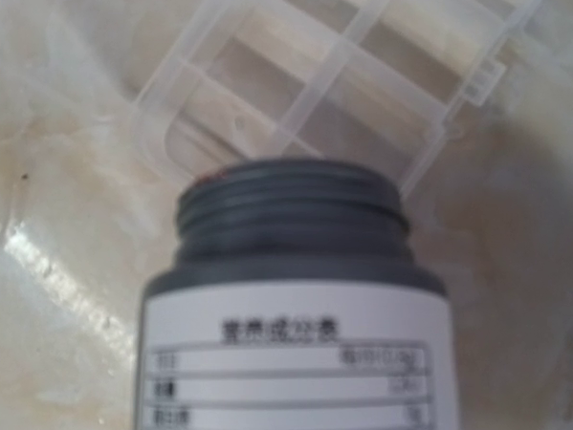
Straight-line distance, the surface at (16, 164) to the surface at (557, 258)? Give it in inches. 6.4
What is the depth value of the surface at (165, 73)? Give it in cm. 13.4
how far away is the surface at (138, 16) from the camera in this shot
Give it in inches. 5.3
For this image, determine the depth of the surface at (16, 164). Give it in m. 0.143
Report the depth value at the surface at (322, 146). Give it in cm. 12.8
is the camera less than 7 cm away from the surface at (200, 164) no
